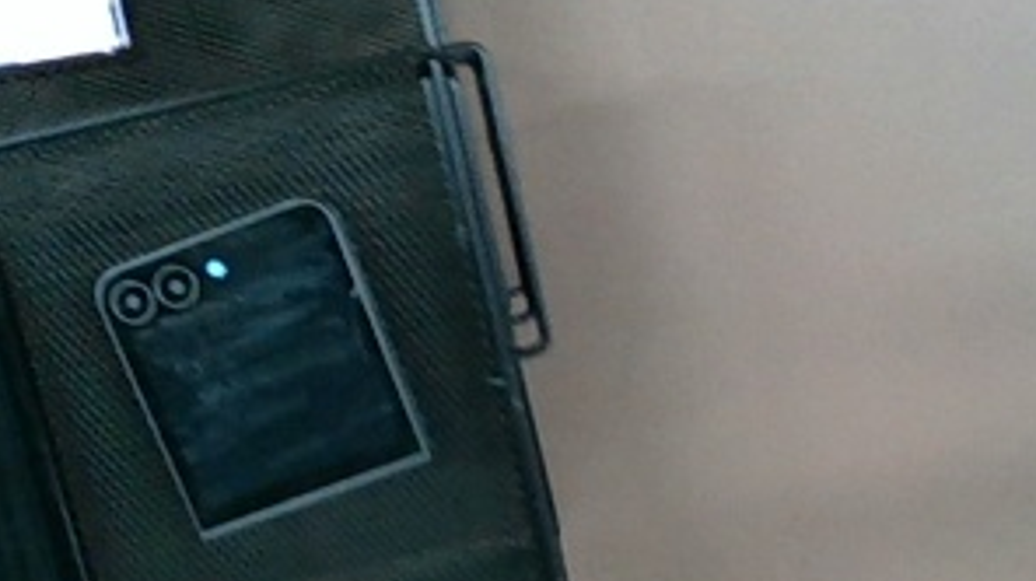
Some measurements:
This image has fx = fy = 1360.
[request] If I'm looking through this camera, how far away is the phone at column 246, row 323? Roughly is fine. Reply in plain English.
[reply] Around 48 centimetres.
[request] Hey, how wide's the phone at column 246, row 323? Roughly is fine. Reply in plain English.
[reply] 9 centimetres, roughly.
